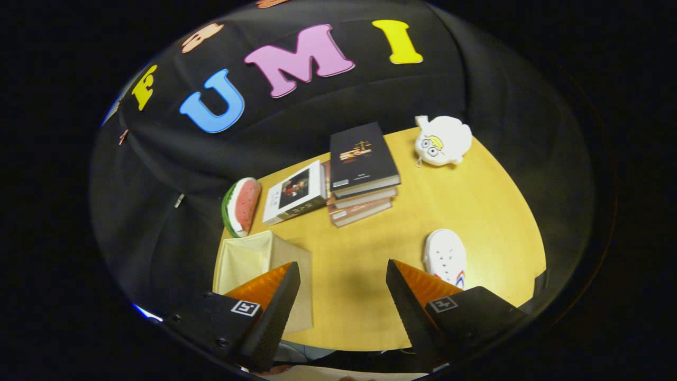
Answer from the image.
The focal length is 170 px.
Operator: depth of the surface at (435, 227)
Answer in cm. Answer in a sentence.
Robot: The surface at (435, 227) appears at a camera distance of 38 cm.
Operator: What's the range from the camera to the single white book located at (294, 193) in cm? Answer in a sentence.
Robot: Looking through the camera, the single white book located at (294, 193) is about 57 cm away.
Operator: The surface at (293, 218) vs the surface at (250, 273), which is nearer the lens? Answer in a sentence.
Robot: Comparing how far the surface at (293, 218) and the surface at (250, 273) are from the camera, the nearer is the surface at (250, 273).
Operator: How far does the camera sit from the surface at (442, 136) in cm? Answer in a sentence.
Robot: Measured from the camera, the surface at (442, 136) is 42 cm away.
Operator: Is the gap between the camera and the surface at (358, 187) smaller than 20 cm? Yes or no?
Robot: no
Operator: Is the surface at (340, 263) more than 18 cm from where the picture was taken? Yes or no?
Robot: yes
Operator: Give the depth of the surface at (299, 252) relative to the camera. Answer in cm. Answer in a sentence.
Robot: From the lens, the surface at (299, 252) is about 41 cm away.
